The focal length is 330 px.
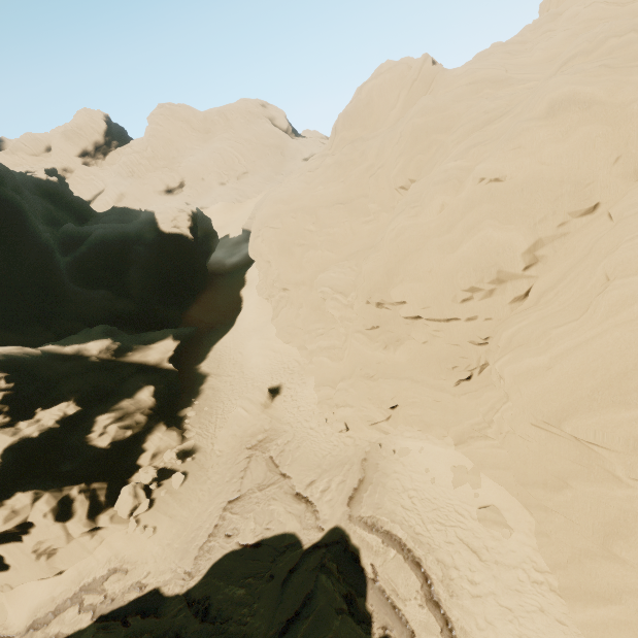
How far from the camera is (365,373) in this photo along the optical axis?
59.1ft

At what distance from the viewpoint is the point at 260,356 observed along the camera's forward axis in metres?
28.6

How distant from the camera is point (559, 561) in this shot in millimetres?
10116

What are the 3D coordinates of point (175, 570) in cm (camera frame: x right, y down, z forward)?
(-666, 1170, 1542)

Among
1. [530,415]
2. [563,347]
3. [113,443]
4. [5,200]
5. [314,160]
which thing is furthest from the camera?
[5,200]

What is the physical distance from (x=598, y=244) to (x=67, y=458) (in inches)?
1013

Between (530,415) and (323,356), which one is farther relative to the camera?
(323,356)

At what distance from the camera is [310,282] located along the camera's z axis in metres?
23.7

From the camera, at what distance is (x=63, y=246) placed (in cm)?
4138

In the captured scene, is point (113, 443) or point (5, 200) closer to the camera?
point (113, 443)

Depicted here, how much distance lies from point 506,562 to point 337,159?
24432 millimetres

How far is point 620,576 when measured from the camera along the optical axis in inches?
330

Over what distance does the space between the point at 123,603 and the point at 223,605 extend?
17.7 feet

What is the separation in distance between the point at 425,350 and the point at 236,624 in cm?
1356

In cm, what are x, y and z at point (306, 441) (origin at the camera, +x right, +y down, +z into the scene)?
(-70, 704, 1892)

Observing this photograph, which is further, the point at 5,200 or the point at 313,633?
the point at 5,200

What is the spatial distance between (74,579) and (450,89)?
3161cm

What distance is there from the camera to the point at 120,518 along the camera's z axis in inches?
685

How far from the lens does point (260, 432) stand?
20684 mm

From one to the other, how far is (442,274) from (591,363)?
6211mm

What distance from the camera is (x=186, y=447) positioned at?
21362 millimetres

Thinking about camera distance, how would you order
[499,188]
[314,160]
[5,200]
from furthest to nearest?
[5,200] > [314,160] > [499,188]

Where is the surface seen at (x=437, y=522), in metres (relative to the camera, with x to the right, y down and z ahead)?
(4.70, 8.05, 12.99)
